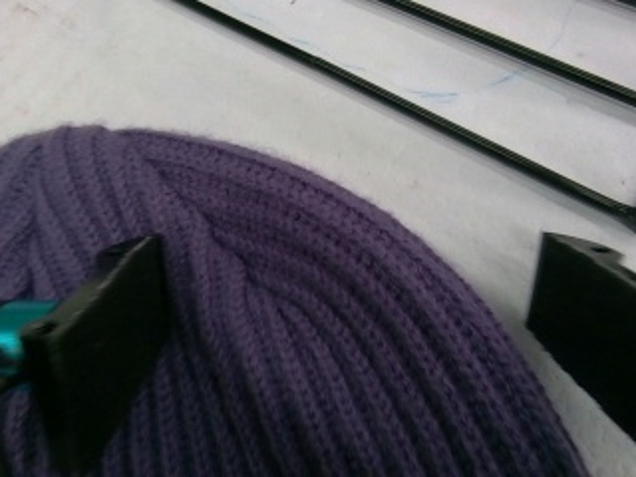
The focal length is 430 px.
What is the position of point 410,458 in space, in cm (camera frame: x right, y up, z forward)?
(1.7, -4.0, 7.9)

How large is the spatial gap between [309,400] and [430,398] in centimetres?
2.3

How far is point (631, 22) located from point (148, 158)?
139 millimetres

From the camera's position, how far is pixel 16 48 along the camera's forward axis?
14.8 centimetres

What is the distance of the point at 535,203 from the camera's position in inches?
4.35

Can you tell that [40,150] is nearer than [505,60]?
Yes

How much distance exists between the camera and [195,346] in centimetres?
8.4

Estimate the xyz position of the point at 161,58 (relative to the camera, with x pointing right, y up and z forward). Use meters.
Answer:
(-0.051, 0.059, 0.139)

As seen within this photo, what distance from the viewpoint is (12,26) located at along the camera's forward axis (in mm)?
152

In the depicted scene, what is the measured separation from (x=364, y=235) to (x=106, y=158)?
0.063m

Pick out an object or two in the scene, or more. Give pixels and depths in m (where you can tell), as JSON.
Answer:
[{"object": "mat", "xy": [354, 291], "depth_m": 0.089}, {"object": "beanie", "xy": [279, 336], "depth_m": 0.089}, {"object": "wire rack", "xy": [497, 152]}]

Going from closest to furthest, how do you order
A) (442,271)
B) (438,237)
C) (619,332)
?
(619,332) → (442,271) → (438,237)

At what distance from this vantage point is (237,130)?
12.7cm

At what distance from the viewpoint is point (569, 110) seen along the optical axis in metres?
0.119

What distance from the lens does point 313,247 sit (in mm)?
93

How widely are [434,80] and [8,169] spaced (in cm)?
11.7

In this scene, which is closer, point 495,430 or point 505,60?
point 495,430

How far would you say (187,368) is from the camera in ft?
0.275
